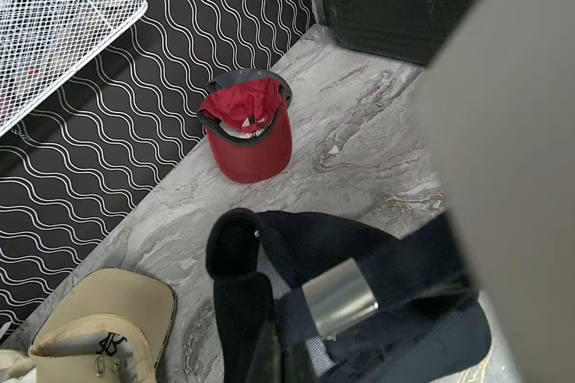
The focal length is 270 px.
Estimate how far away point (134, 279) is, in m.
0.492
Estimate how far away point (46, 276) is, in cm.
59.7
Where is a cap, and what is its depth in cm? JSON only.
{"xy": [245, 107], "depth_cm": 60.6}
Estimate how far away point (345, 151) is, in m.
0.534
